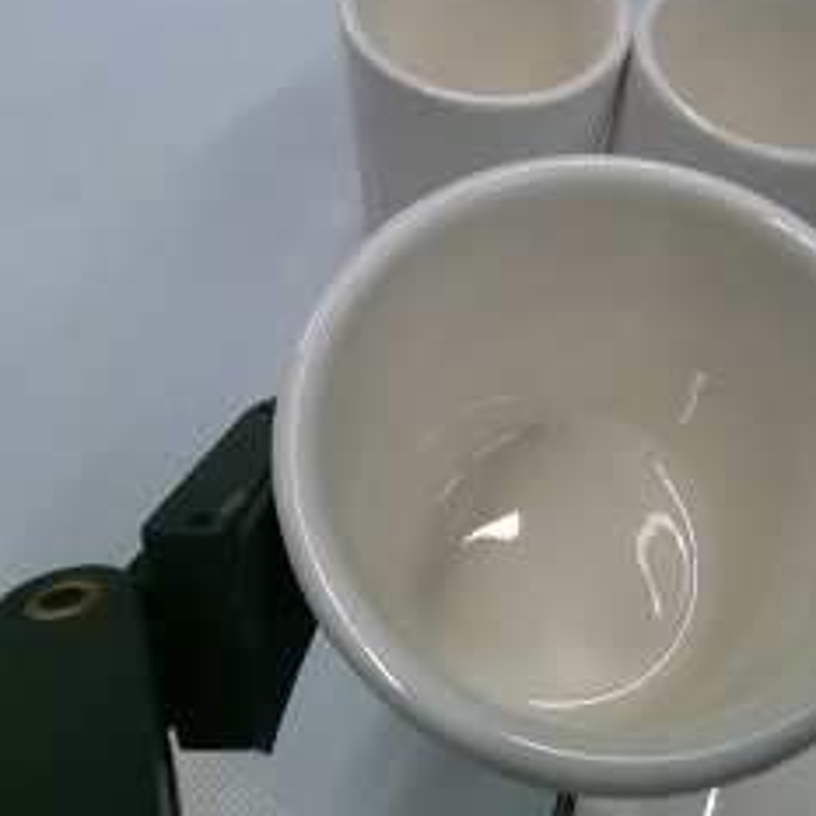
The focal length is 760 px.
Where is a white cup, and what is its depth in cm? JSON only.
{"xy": [485, 54], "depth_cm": 20.0}
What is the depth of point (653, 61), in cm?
15.9
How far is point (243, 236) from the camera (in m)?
0.211
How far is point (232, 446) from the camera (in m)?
0.084
